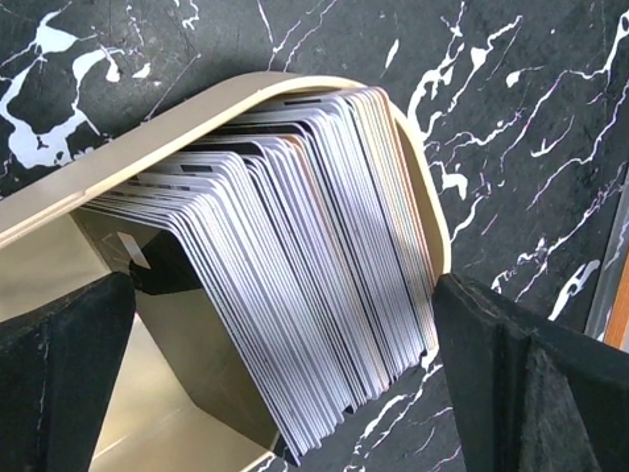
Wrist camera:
Prompt: Based on this photo, what's the distance between the credit cards located at (299,284) and the spot at pixel (135,335), in centimeters? Leave out the unit.
Response: 7.4

Prompt: Find out if the spot at pixel (576,154) is farther than 50cm from the camera
Answer yes or no.
Response: No.

Prompt: Next: depth of the spot at pixel (480,263) minus depth of the spot at pixel (135,335). Report lengths in centimeters. Leave out the unit.
Response: 6.5

Prompt: Please identify which of the spot at pixel (491,41) and the credit cards located at (299,284) is nearest the camera.
Response: credit cards located at (299,284)

Prompt: Does the camera see the spot at pixel (131,114) at a greater distance than the spot at pixel (471,38)? Answer yes or no.
Response: No.

Prompt: Depth of the spot at pixel (186,369) from the viewer, in centimeters? Leave out the unit.
Response: 16.7

Prompt: how far between the spot at pixel (576,154) and the spot at pixel (131,114)
Report lengths in centimeters. Leave out the unit.
Response: 19.7

Prompt: how far between the spot at pixel (480,263) and the spot at pixel (471,38)
Report lengths in centimeters. Leave out the unit.
Response: 9.8

